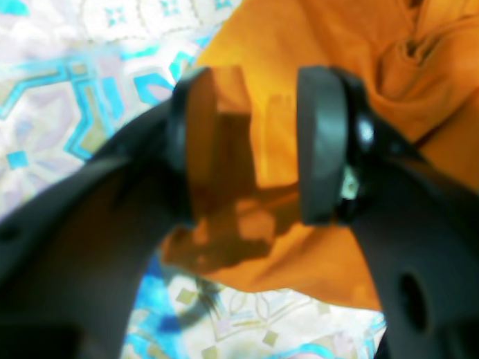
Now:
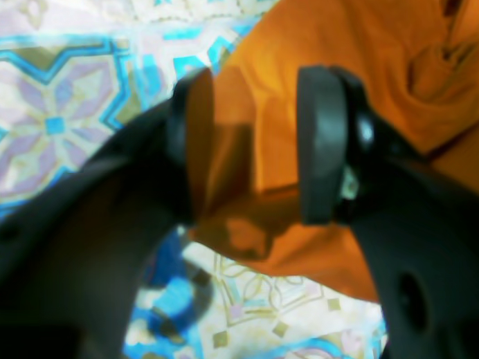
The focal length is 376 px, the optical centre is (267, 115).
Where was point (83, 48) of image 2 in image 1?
[38, 78]
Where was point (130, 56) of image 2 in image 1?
[89, 81]
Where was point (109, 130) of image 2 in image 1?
[75, 158]
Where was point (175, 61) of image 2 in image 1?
[136, 80]
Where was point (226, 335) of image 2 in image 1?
[215, 349]
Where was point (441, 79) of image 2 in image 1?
[410, 74]
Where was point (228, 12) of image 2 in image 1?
[186, 25]
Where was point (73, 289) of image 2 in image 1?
on the gripper
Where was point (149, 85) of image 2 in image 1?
[112, 108]
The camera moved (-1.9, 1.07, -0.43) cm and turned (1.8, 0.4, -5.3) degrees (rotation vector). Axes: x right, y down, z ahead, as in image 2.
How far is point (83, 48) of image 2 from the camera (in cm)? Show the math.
Same point in image 1: (38, 78)
Lens distortion: small
Without the rotation = (38, 78) rotated by (-1.8, -0.4, 5.3) degrees = (39, 69)
Parallax in x = 39 − 83 = -44 px
Pixels from centre = 39 − 267 = -228 px
Depth = (focal length × move right − pixels from centre × move ahead) / parallax = (376 × (-1.9) − (-228) × (-0.43)) / (-44) = (-714.4 − 98.04) / (-44) = -812.44 / (-44) = 18.5 cm
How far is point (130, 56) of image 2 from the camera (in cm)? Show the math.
Same point in image 1: (89, 81)
Lens distortion: small
Without the rotation = (89, 81) rotated by (-1.8, -0.4, 5.3) degrees = (90, 76)
Parallax in x = 90 − 130 = -40 px
Pixels from centre = 90 − 267 = -177 px
Depth = (focal length × move right − pixels from centre × move ahead) / parallax = (376 × (-1.9) − (-177) × (-0.43)) / (-40) = (-714.4 − 76.11) / (-40) = -790.51 / (-40) = 19.8 cm
